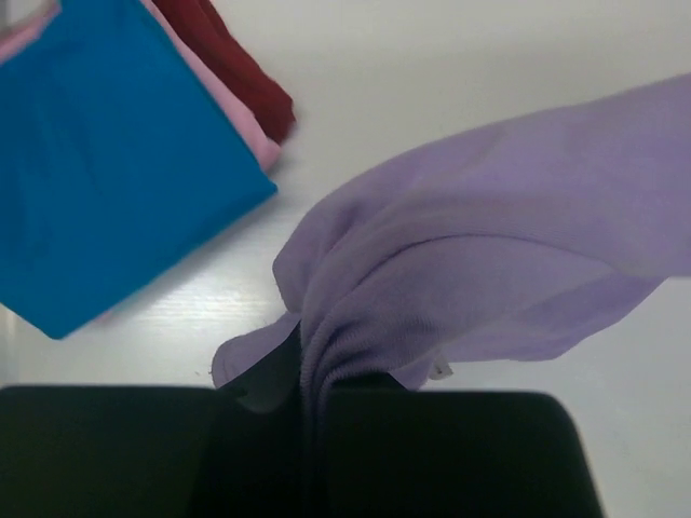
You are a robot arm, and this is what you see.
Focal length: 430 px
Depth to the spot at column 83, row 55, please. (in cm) 30.8
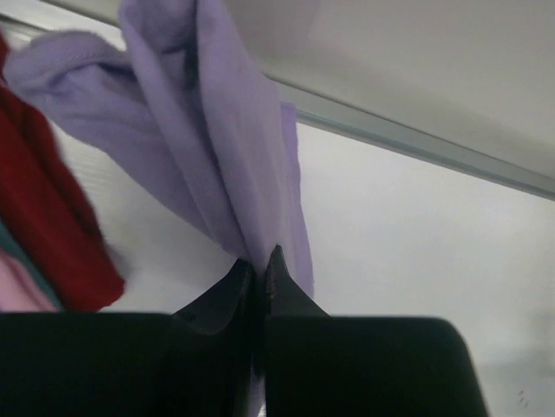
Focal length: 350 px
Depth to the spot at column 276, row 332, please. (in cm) 3.3
